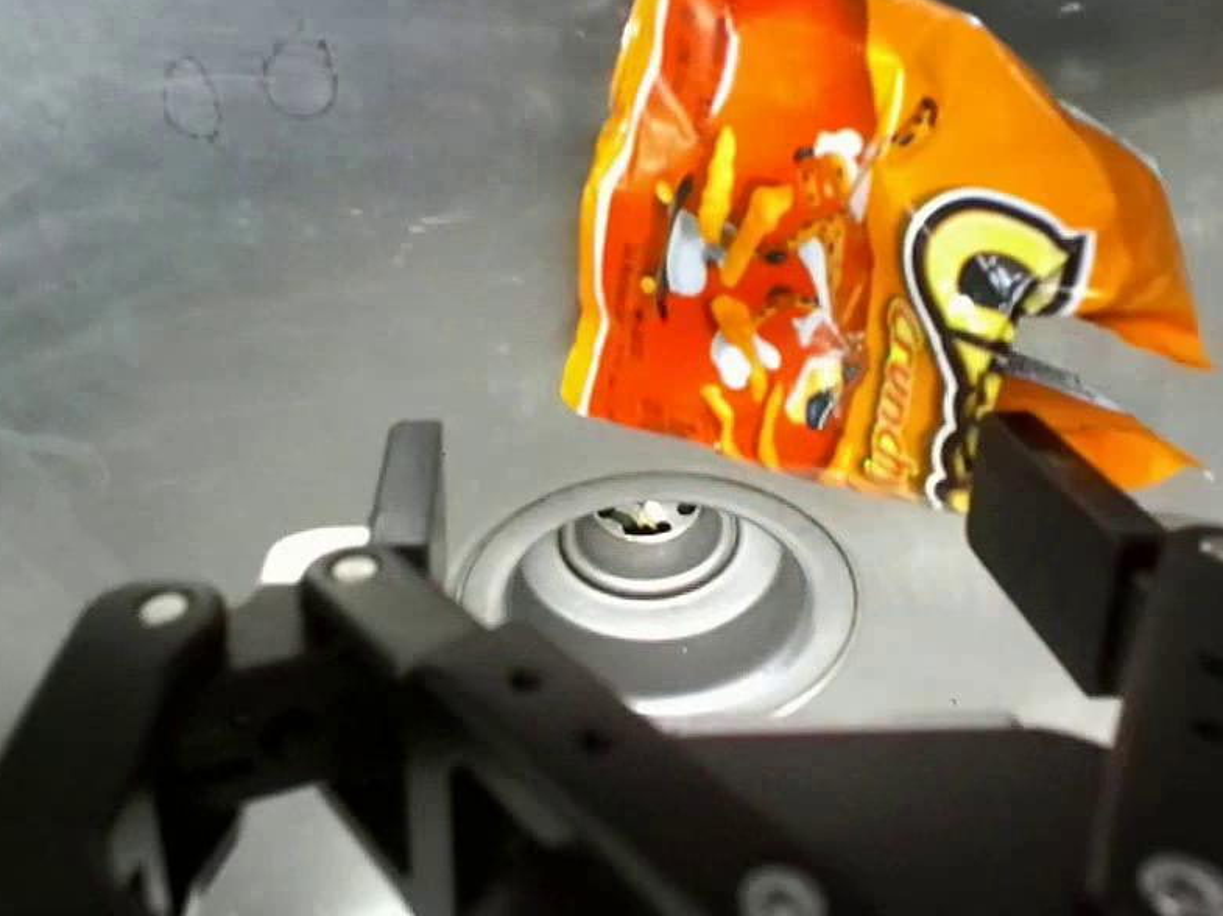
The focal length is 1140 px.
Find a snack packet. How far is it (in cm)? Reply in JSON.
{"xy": [857, 201], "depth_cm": 17.8}
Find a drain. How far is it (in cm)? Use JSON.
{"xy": [670, 570], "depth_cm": 35.8}
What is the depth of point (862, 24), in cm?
17.6
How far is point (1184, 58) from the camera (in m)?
0.22
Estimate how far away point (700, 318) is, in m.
0.20
